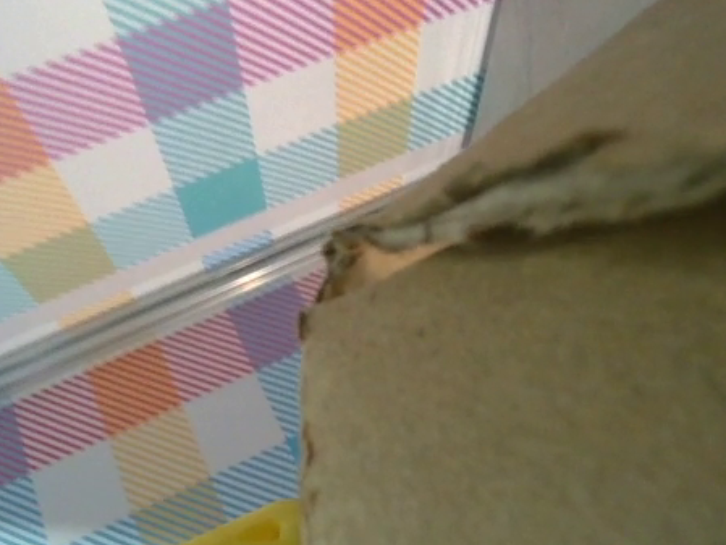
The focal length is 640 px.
(1) In this image, which is closer: the point at x=59, y=385 or the point at x=311, y=49?
1) the point at x=311, y=49
2) the point at x=59, y=385
Solution: 1
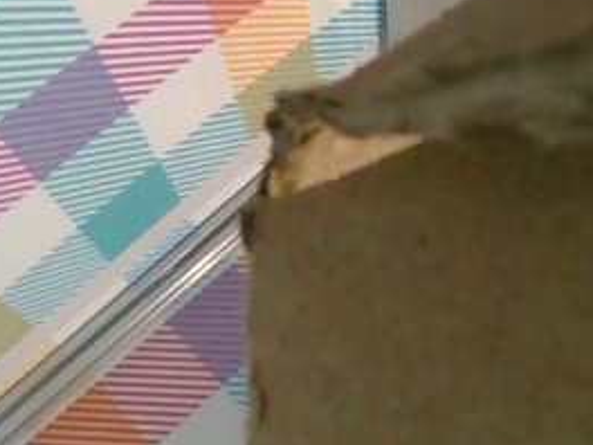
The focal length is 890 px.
(2) In this image, which is closer: the point at x=32, y=10 or the point at x=221, y=349?
1) the point at x=32, y=10
2) the point at x=221, y=349
Solution: 1
